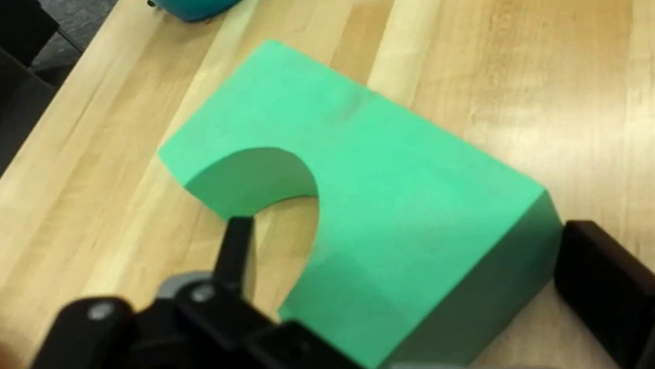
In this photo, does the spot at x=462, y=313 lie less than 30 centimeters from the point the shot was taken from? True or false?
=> true
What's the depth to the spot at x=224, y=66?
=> approx. 33.7 centimeters
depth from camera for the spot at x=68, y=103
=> approx. 41.7 centimeters
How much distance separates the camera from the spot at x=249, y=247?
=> approx. 13.5 centimeters
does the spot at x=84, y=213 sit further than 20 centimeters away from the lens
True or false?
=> true
